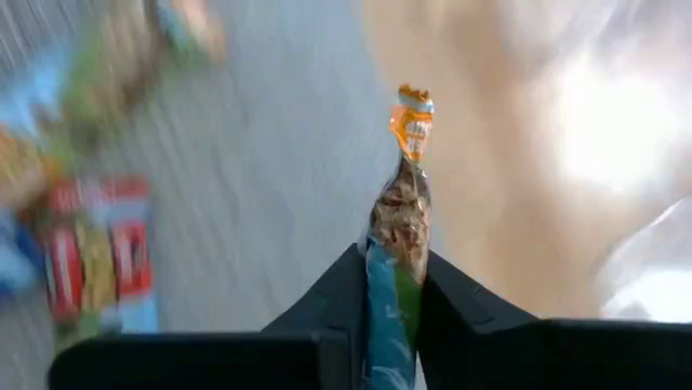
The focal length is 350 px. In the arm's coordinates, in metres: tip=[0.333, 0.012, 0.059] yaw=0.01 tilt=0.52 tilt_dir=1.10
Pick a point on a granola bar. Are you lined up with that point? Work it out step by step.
Granola bar: at (402, 211)
Where the gripper would land: (336, 247)
Error right in the picture ≈ -0.008 m, after correcting for the viewing angle (in raw pixels, the point is right of the landing spot)
Error up in the picture ≈ 0.012 m
Picture right, in the arm's axes = (cos(yaw), sin(yaw)) = (cos(0.01), sin(0.01)) = (1.000, 0.010)
Picture up, in the arm's axes = (-sin(yaw), cos(yaw)) = (-0.010, 1.000)
Move = error right × picture right + error up × picture up = -0.008 × (1.000, 0.010) + 0.012 × (-0.010, 1.000) = (-0.008, 0.012) m
New position = tip + move = (0.333, 0.012) + (-0.008, 0.012) = (0.325, 0.024) m
Distance to move = √((-0.008)² + 0.012²) = 0.014 m
Lined up (within 0.02 m)? 0.014 < 0.02, so yes
